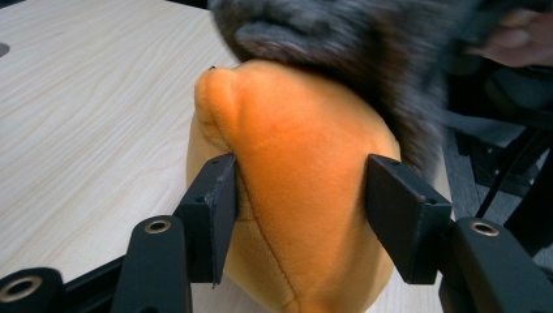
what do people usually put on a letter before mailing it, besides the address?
a postage stamp
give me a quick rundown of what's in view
A soft orange plush item sits between two black gripper jaws, over a pale wood-grain table. A blurry grey-brown furry thing is above it, and part of a hand shows at the upper right.
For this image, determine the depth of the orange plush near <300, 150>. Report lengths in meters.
0.09
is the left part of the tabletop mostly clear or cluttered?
mostly clear
